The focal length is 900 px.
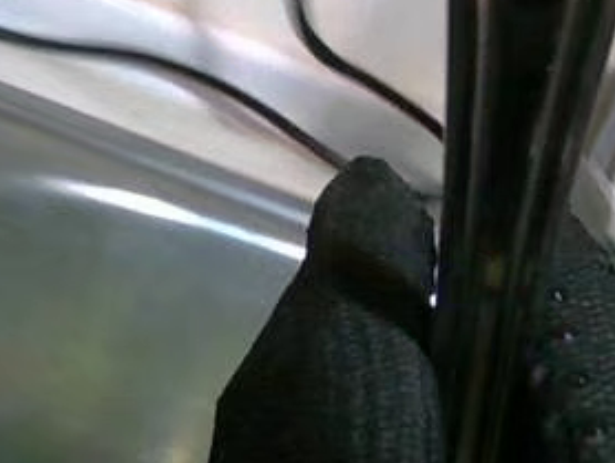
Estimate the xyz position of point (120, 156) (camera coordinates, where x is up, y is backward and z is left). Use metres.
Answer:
(0.029, -0.341, 0.071)

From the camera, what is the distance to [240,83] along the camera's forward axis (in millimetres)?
393

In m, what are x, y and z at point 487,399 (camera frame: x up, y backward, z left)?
(-0.012, -0.066, -0.013)

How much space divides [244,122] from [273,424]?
1.123 ft

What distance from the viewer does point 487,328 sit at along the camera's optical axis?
0.063 m

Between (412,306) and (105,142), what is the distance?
11.32 inches

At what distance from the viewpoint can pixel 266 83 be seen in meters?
0.391

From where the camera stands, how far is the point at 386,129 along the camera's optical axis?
0.386 meters

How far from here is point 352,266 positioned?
0.241 ft

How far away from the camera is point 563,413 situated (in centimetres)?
6.1

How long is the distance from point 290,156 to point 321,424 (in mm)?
342

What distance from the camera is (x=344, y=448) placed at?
0.195 ft

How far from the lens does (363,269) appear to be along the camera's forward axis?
0.073 m

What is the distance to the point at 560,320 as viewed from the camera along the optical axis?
2.62 inches

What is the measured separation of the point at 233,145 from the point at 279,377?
323mm

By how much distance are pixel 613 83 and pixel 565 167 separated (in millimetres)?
279

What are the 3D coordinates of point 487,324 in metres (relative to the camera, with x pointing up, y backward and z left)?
(-0.007, -0.063, -0.013)
